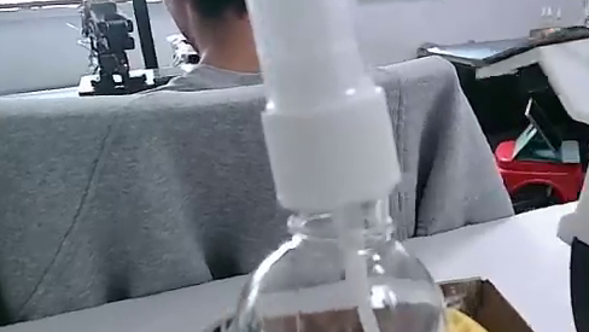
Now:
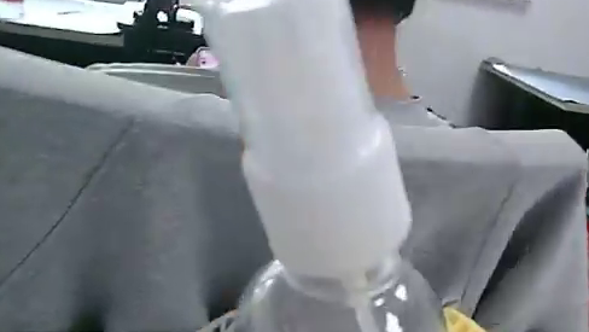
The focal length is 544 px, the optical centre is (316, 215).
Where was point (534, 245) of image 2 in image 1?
[442, 143]
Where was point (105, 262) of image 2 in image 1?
[121, 236]
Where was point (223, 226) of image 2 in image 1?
[202, 185]
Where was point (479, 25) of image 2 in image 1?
[406, 18]
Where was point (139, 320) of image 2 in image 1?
[158, 280]
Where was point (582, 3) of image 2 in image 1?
out of view
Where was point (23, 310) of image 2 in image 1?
[68, 292]
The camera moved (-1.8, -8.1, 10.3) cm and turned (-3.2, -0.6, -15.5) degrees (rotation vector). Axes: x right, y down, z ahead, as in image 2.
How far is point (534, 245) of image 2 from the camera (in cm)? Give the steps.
In image 1: (442, 143)
Lens distortion: small
With the camera's turn undone = (442, 143) rotated by (3.2, 0.6, 15.5) degrees = (468, 150)
Disparity in y = 150 - 245 = -95 px
Pixels from centre = 150 - 215 = -65 px
Depth = (focal length * move down - pixels from centre * move ahead) / disparity = (544 * (-8.1) - (-65) * 10.3) / (-95) = (-4406.4 - (-669.5)) / (-95) = -3736.9 / (-95) = 39.3 cm
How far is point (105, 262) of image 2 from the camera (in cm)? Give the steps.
In image 1: (121, 236)
Lens distortion: small
With the camera's turn undone = (121, 236) rotated by (3.2, 0.6, 15.5) degrees = (132, 154)
Disparity in y = 154 - 262 = -108 px
Pixels from centre = 154 - 215 = -61 px
Depth = (focal length * move down - pixels from centre * move ahead) / disparity = (544 * (-8.1) - (-61) * 10.3) / (-108) = (-4406.4 - (-628.3)) / (-108) = -3778.1 / (-108) = 35.0 cm
